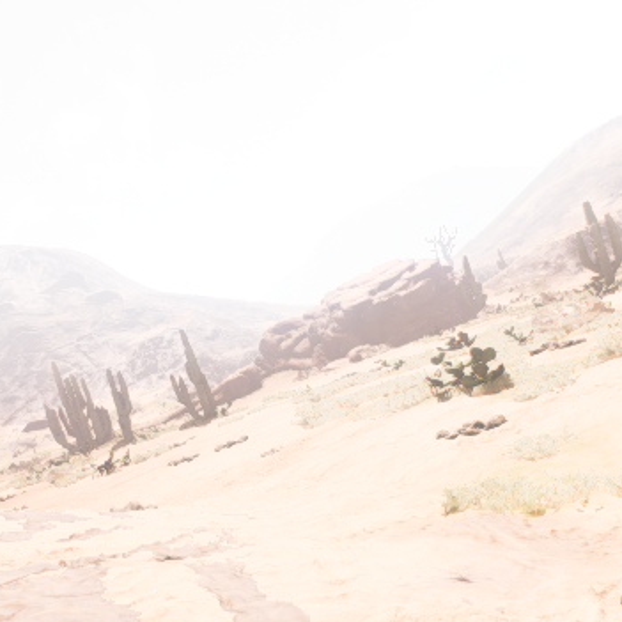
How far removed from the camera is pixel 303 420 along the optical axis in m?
10.8

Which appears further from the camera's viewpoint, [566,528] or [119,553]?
[566,528]

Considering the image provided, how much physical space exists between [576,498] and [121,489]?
8.71 meters

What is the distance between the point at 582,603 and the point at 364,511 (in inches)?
86.7

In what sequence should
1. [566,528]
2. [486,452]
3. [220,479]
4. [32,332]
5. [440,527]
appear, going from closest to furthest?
[566,528] < [440,527] < [486,452] < [220,479] < [32,332]

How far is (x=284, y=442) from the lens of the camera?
31.2ft

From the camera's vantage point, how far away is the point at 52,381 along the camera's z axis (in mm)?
61618

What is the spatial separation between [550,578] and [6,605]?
1.97 meters

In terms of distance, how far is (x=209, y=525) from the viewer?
351cm

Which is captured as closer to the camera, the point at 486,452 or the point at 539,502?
the point at 539,502

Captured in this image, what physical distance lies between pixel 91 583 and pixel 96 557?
411 millimetres

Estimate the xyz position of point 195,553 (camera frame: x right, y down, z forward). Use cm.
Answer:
(-55, 116, 254)

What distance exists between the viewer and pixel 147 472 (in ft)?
37.1

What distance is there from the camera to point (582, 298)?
1954cm

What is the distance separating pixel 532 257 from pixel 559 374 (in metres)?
38.8

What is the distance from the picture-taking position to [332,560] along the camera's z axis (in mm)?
2545

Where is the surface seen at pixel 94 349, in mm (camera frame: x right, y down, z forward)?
(-26789, 5038, 66974)

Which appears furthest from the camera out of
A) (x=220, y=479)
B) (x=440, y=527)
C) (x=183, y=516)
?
(x=220, y=479)

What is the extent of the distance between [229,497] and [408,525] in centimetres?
345

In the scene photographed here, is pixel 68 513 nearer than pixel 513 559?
No

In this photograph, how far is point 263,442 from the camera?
10.3m

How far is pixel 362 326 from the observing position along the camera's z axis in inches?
1249

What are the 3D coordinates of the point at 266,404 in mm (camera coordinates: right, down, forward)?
(-1647, 3436, 19873)
